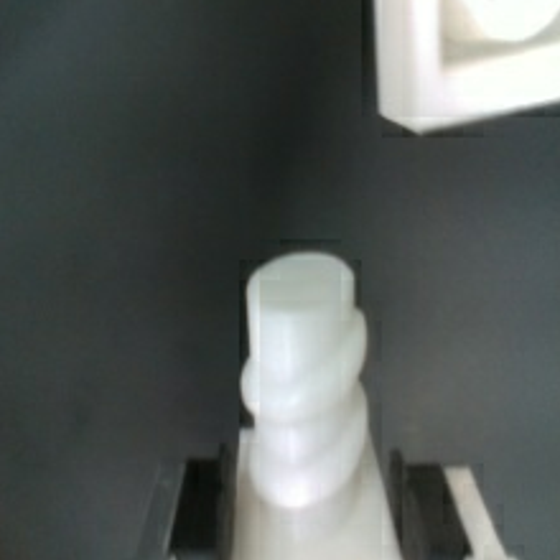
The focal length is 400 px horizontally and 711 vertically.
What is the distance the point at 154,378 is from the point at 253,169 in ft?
0.18

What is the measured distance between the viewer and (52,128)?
12.8 centimetres

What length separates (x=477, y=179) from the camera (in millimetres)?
134

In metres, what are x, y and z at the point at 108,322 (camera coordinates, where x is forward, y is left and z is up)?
(0.139, 0.059, -0.008)

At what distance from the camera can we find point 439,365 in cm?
14.5

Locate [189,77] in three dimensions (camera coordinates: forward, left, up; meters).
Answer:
(0.127, 0.028, 0.036)

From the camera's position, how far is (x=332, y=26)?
0.12 metres

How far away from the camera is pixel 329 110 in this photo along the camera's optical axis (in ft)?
0.42

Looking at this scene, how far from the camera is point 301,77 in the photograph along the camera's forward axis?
0.13 metres

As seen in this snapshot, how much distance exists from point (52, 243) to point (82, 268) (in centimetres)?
1.0

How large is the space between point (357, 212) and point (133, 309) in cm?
7.9

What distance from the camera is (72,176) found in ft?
0.43

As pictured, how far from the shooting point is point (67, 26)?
0.406 feet

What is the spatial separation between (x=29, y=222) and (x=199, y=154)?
2.26 inches

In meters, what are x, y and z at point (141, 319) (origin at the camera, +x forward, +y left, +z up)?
(0.139, 0.048, -0.008)

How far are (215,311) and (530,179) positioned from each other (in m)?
0.11

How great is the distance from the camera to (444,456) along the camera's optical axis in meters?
0.15
